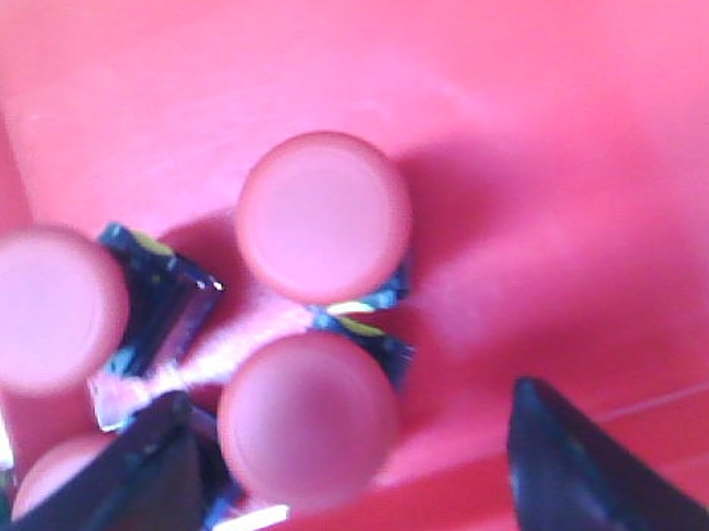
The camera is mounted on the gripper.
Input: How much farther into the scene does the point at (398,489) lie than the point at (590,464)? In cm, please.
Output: about 14.0 centimeters
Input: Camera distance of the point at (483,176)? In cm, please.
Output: about 23.2 centimeters
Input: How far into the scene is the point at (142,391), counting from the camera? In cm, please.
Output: about 24.0 centimeters
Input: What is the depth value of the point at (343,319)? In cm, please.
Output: about 21.4 centimeters
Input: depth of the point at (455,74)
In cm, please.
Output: about 23.4 centimeters
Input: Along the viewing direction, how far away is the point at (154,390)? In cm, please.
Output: about 24.0 centimeters
